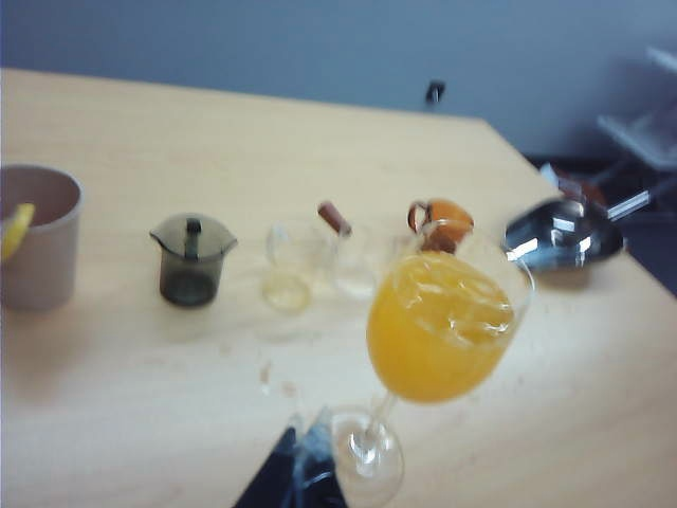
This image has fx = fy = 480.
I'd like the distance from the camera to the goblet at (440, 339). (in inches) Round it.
about 9 in
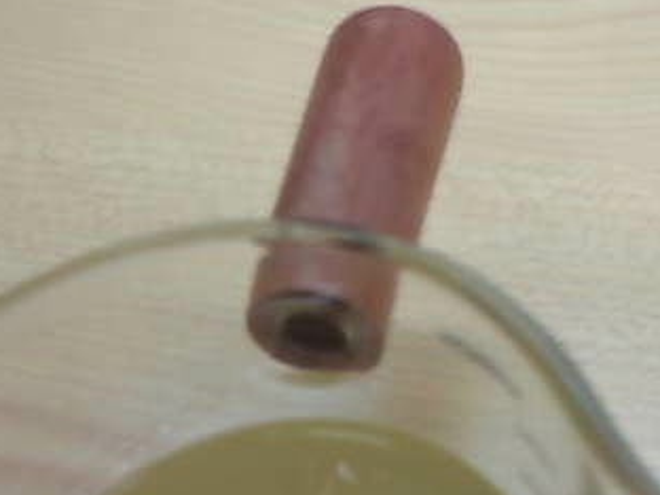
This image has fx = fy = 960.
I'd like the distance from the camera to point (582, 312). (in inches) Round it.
about 5 in
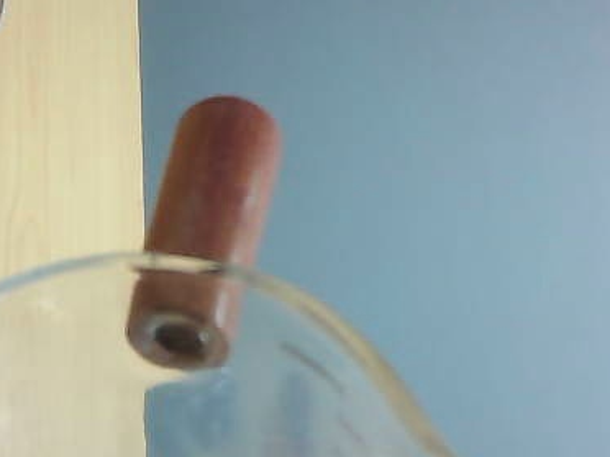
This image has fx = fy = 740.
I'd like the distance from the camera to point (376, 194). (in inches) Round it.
about 32 in
